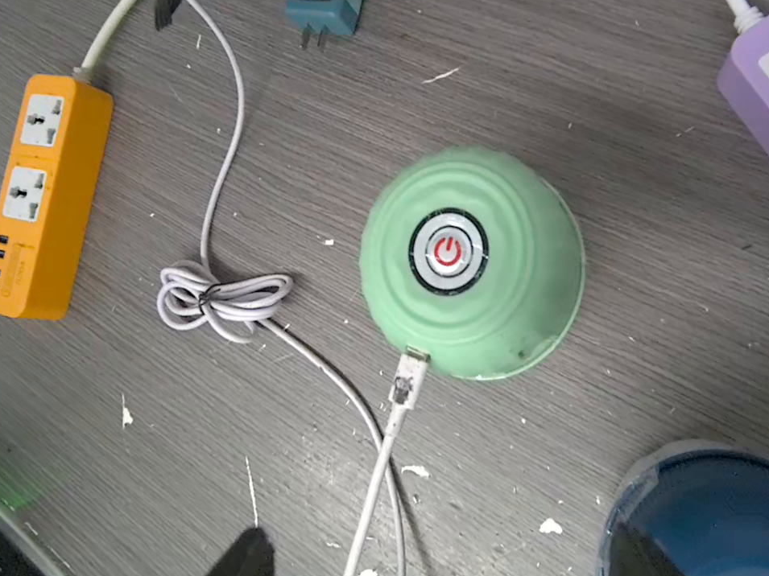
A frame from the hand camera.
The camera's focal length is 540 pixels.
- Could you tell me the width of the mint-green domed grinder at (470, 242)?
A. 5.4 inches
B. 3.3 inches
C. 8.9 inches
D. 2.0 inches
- B.
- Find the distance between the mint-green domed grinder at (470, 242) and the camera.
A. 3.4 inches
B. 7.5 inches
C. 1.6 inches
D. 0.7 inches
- B.
